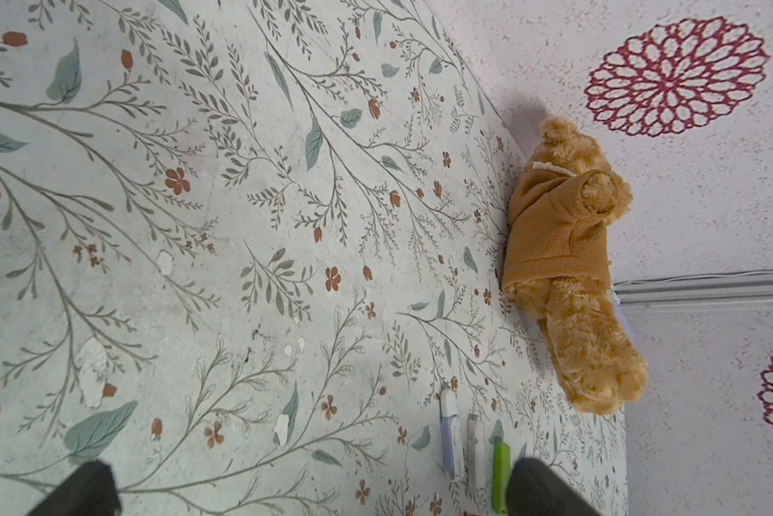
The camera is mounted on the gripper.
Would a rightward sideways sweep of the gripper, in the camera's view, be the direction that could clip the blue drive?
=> Yes.
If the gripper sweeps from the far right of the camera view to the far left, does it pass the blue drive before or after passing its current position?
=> Before.
